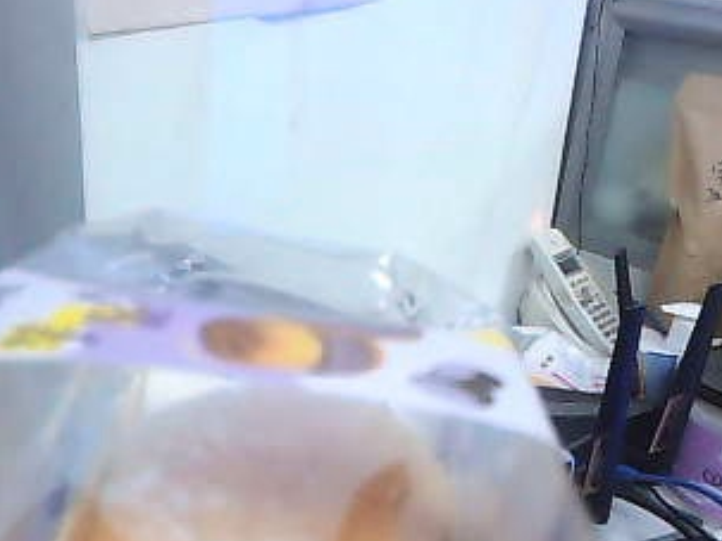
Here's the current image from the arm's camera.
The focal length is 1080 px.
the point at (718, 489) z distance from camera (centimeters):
94
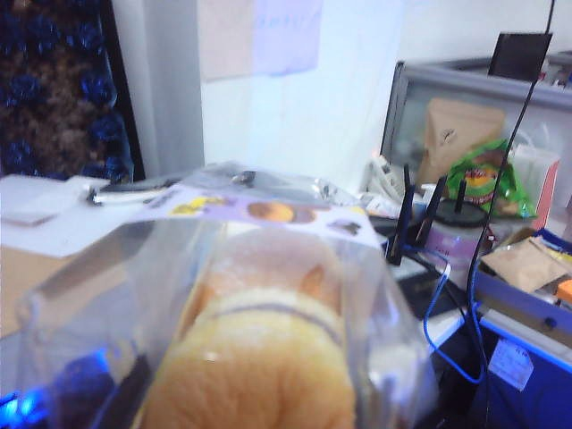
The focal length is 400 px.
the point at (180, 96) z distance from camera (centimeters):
77
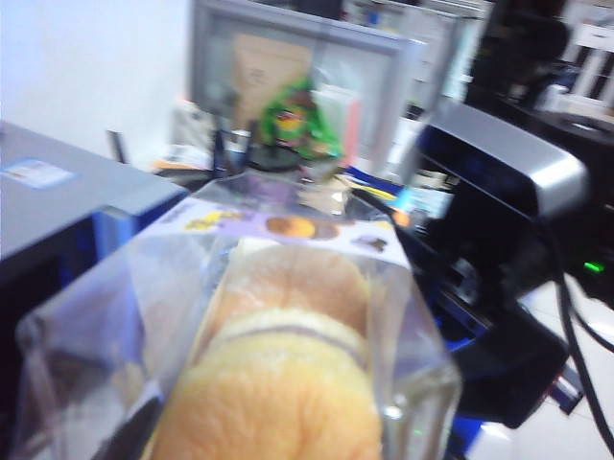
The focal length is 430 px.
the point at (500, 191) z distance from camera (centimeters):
20
